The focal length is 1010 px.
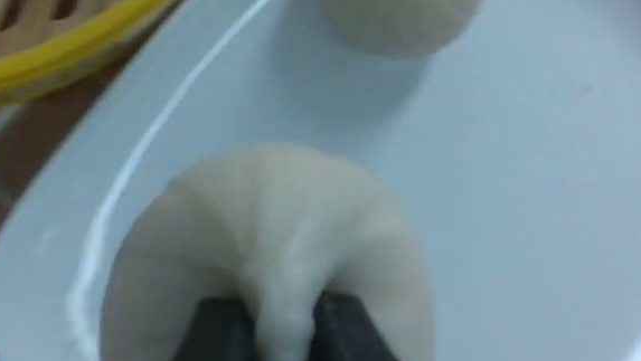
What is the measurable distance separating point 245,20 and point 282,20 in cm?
1.3

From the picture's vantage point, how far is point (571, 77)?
0.358 meters

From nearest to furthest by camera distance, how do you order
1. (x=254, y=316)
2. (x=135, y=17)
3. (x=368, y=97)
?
(x=254, y=316) → (x=135, y=17) → (x=368, y=97)

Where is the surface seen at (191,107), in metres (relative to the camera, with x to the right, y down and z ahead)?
(-0.042, -0.023, 0.324)

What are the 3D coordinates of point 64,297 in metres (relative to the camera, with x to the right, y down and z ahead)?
(-0.080, 0.037, 0.312)

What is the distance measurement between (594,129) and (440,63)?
0.196 feet

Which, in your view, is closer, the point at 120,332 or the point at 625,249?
the point at 120,332

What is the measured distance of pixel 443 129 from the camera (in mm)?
347

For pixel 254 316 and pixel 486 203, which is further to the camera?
pixel 486 203

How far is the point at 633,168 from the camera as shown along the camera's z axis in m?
0.364

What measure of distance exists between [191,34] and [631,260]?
17.1 cm

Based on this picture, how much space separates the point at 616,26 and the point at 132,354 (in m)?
0.283

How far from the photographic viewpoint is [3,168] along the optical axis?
0.314 m

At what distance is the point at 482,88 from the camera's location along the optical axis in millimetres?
350

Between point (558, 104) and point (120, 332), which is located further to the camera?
point (558, 104)

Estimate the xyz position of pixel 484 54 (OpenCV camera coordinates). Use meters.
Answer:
(0.056, -0.043, 0.350)

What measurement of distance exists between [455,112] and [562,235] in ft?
0.184

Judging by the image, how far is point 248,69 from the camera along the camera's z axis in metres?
0.330

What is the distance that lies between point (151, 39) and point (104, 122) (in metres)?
0.030

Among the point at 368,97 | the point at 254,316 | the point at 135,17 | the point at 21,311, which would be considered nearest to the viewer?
the point at 254,316

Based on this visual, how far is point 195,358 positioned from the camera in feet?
0.325

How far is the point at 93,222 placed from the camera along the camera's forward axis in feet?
1.032

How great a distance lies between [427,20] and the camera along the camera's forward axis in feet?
1.008
